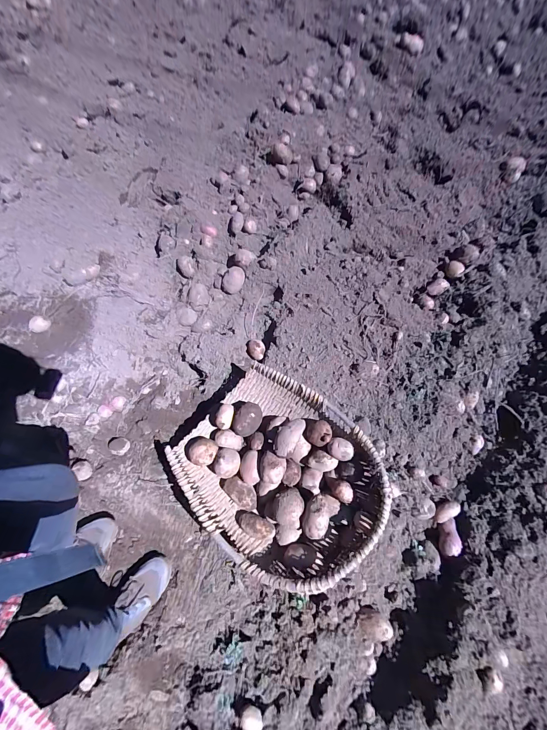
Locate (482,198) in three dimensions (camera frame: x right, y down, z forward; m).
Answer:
(0.992, -0.782, 1.476)

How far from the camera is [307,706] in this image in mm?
727

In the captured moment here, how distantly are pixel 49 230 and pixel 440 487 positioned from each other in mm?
1753

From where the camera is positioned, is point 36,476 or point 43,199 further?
point 43,199

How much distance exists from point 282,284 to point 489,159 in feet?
4.224

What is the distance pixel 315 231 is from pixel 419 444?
3.058ft

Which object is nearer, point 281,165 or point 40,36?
point 281,165

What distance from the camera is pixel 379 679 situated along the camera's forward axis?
2.701ft

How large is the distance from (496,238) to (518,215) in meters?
0.285

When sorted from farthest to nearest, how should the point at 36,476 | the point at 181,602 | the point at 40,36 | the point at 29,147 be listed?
the point at 40,36
the point at 29,147
the point at 181,602
the point at 36,476

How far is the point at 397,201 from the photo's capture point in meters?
1.442

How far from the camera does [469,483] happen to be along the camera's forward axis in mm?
1028

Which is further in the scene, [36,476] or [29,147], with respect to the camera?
[29,147]

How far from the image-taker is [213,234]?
1.311 m

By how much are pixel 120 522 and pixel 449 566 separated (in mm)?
999

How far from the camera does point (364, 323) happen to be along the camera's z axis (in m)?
1.163

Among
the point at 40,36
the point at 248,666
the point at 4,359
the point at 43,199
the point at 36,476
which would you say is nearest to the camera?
the point at 36,476

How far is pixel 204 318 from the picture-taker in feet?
3.907

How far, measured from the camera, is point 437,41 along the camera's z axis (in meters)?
1.751

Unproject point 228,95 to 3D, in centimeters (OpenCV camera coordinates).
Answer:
(-23.3, -140.1, 167.4)

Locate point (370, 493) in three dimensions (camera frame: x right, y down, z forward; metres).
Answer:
(0.269, 0.358, 0.841)

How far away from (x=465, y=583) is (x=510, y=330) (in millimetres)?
933

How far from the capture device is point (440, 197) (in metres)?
1.438
